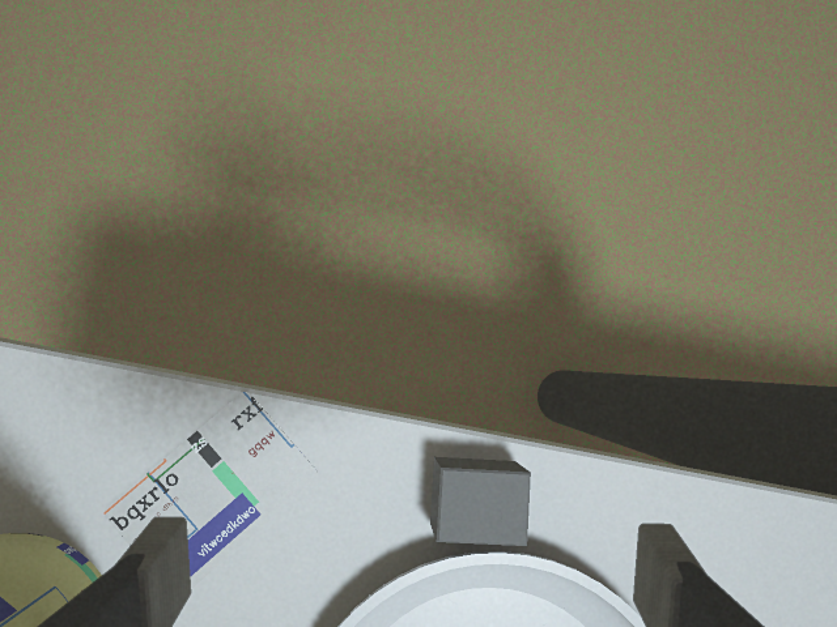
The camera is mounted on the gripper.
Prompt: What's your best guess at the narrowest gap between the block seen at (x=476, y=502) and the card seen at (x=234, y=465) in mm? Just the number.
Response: 55

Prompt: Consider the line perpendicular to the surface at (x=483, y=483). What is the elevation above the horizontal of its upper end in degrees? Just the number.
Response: 90

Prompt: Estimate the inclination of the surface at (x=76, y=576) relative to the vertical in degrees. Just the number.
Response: 5

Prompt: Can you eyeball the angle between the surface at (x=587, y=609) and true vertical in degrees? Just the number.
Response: 56

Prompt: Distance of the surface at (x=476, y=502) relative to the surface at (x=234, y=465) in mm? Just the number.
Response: 115

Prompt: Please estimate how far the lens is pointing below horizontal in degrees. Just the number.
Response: 85

